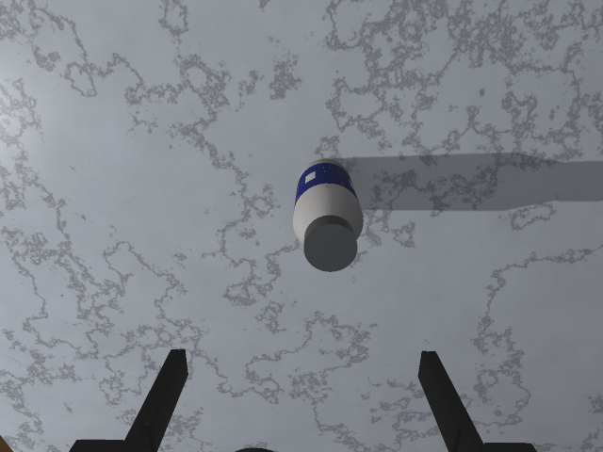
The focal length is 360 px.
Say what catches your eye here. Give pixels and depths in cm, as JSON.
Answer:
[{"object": "bottle", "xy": [327, 216], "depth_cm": 20.4}]

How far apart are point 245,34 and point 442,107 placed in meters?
0.162

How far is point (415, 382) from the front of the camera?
399 mm

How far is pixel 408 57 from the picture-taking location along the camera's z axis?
27.0 centimetres

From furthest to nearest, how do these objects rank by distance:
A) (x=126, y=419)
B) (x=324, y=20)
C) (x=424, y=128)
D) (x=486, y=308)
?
(x=126, y=419) → (x=486, y=308) → (x=424, y=128) → (x=324, y=20)

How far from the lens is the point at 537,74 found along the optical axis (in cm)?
27.2

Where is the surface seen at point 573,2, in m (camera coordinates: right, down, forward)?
(0.192, -0.158, 0.253)

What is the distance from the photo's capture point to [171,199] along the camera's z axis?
32.1 cm

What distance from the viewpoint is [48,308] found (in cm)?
37.3

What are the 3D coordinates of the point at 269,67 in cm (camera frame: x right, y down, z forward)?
(-2.4, -12.2, 27.6)

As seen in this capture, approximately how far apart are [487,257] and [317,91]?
0.714ft

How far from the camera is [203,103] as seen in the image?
11.33 inches

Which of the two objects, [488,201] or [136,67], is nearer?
[136,67]

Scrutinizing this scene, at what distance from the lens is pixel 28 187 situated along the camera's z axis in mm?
321

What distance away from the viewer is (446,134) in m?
0.292

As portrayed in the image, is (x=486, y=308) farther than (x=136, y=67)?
Yes

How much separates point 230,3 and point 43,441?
554mm

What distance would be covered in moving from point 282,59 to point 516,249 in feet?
0.873
